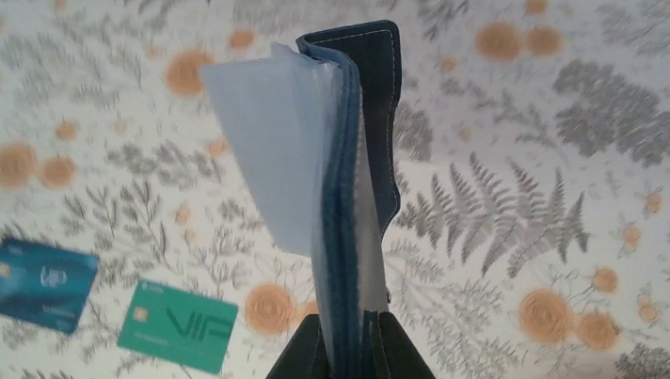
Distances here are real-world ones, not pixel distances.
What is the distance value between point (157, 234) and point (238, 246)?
69 mm

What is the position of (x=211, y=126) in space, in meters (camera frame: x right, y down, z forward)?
(-0.108, -0.055, 0.355)

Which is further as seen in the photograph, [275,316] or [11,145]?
[11,145]

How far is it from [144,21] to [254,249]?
242 mm

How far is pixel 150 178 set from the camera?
34.7 centimetres

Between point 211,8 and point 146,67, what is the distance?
0.081 m

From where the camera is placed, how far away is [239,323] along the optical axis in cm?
31.7

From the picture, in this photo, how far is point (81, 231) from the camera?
13.35 inches

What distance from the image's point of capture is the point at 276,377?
0.064 m

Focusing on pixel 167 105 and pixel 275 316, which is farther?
pixel 167 105

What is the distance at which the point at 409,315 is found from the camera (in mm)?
312

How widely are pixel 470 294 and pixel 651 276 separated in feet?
0.475

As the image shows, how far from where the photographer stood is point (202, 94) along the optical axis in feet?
1.189

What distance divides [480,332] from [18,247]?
1.245 ft

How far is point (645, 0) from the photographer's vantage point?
0.363 m

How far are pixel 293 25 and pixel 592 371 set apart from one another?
1.241ft

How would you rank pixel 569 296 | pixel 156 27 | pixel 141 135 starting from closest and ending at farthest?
pixel 569 296
pixel 141 135
pixel 156 27

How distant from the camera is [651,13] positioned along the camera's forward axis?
35.9cm

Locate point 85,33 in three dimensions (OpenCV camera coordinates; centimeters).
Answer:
(-23.4, -14.6, 38.2)

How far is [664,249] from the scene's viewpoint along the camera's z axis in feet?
1.025

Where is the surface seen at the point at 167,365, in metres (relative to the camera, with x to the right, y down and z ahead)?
(-0.129, 0.135, 0.312)

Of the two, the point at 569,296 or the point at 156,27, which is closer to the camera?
the point at 569,296

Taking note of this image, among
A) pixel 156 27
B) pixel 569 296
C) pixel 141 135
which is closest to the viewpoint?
pixel 569 296
